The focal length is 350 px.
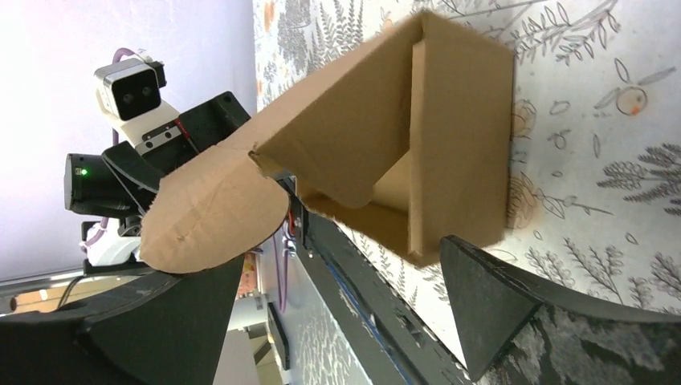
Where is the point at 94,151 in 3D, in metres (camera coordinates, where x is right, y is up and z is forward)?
(-0.500, 0.089, 0.689)

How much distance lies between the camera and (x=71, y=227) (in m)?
0.726

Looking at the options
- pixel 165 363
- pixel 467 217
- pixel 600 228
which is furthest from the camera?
pixel 467 217

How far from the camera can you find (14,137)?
63.2 centimetres

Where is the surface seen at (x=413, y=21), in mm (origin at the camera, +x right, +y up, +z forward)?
(28, 70, 137)

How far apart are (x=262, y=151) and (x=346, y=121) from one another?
35 millimetres

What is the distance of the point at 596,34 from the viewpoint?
0.415ft

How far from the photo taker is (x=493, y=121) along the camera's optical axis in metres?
0.158

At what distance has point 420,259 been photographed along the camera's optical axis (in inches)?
5.92

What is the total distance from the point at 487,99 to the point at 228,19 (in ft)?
2.257

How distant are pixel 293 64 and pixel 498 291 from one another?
43.9 centimetres

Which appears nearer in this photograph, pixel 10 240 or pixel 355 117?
pixel 355 117

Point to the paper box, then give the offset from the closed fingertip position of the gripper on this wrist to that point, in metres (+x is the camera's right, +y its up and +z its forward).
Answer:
[462,120], offset (0.052, 0.051, 0.000)

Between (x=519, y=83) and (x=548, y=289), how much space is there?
0.110m

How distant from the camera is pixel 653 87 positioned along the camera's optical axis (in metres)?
0.113

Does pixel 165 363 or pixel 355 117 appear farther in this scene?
pixel 355 117

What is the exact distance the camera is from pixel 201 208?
4.25 inches

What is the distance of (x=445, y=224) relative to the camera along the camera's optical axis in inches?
6.02
